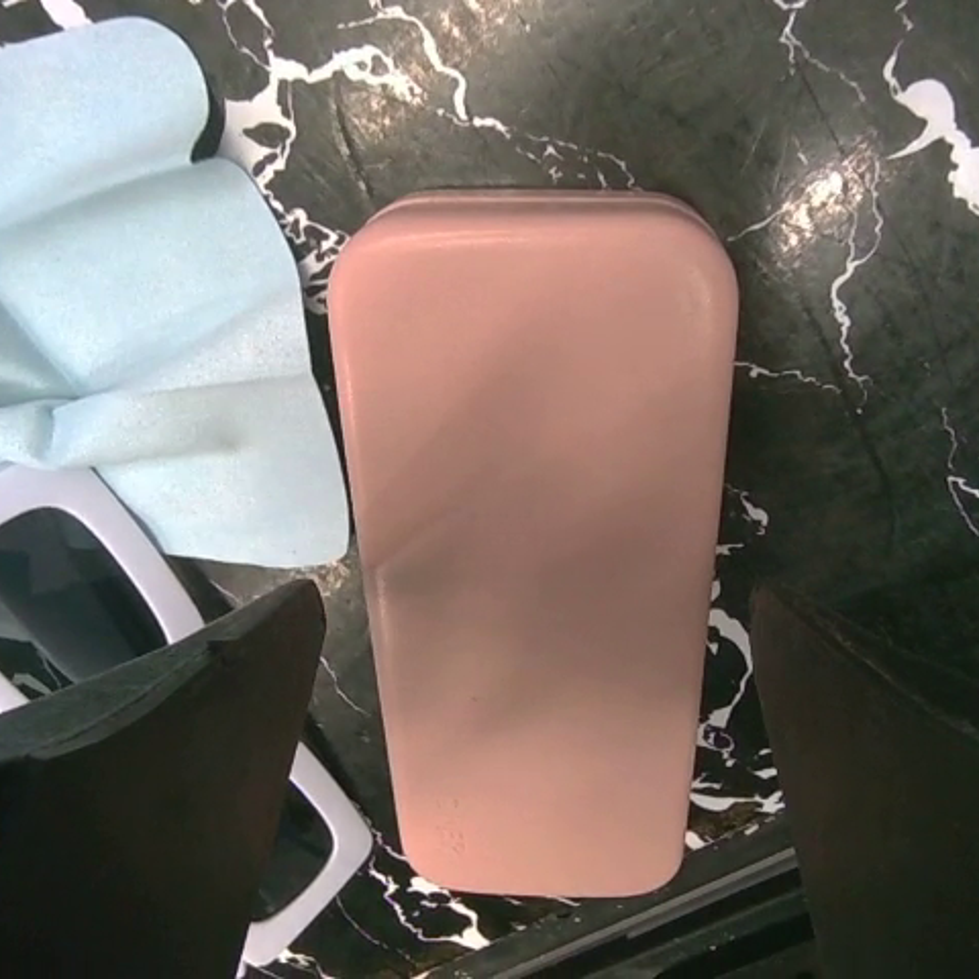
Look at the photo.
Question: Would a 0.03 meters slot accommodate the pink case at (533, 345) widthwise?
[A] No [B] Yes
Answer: A

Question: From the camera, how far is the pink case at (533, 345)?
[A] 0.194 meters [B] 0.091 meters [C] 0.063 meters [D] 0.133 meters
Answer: D

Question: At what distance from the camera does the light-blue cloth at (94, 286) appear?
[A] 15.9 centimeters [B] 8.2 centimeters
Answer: A

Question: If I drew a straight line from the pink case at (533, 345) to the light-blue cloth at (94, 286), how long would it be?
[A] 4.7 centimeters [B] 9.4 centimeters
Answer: B

